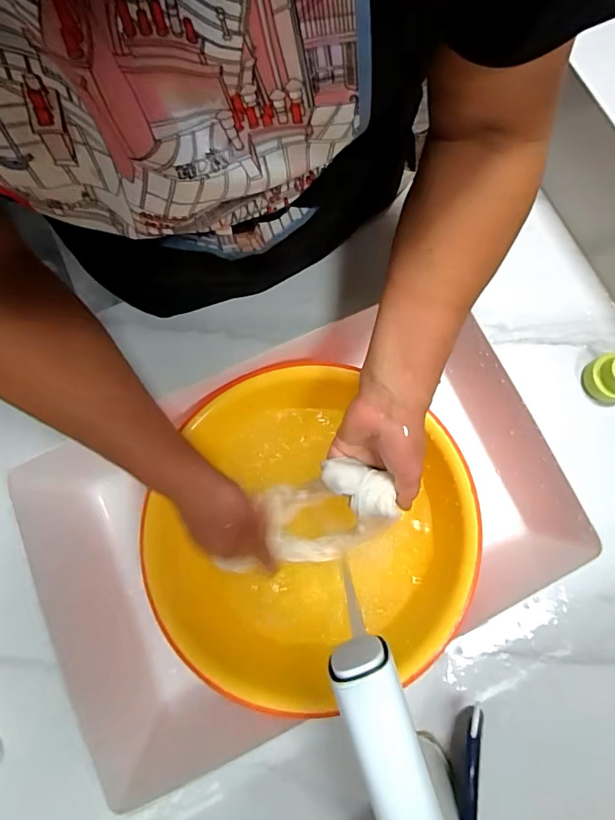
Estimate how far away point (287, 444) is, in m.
0.429
